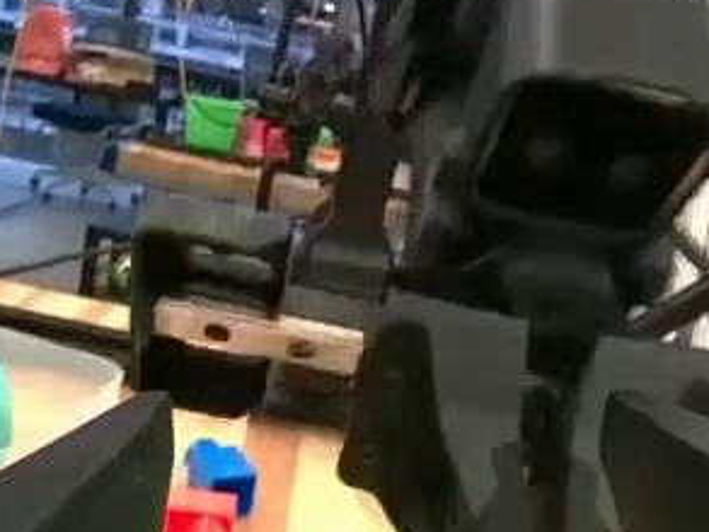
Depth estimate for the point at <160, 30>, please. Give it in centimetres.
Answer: 452.3
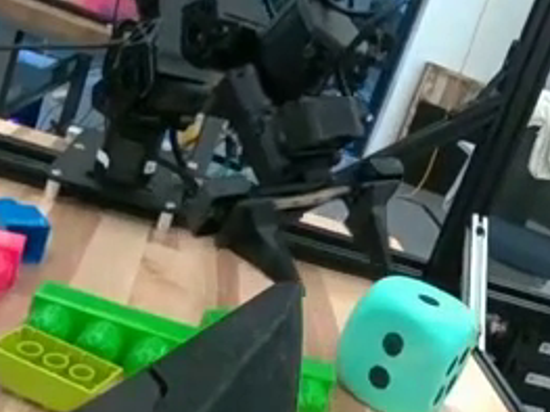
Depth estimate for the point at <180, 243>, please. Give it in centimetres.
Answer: 66.7
